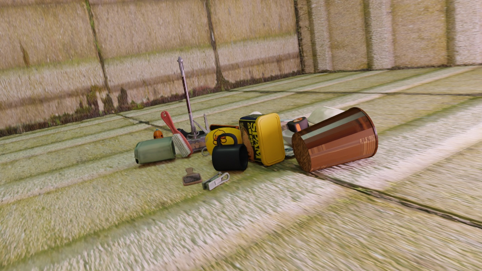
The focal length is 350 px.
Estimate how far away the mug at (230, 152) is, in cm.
92.5
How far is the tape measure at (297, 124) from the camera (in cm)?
106.1
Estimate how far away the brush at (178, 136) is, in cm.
112.9
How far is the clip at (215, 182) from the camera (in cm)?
84.5
